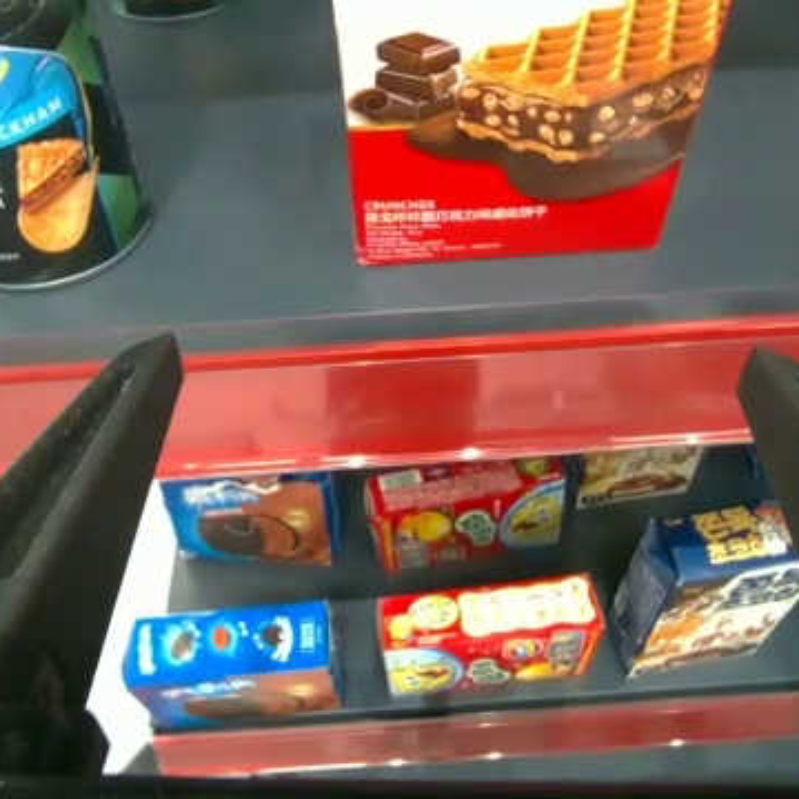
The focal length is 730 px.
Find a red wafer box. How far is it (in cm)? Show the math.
Location: (518, 631)
Edges: (382, 648), (602, 622)
Size in the image = √((602 − 382)² + (648 − 622)²) = 222 px
Actual size ≈ 14.7 cm
Depth = focal length × actual size / size in the image = 730 × 14.7 / 222 = 48.3 cm
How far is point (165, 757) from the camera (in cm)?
52.9
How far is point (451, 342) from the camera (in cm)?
21.9
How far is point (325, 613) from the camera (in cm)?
49.1
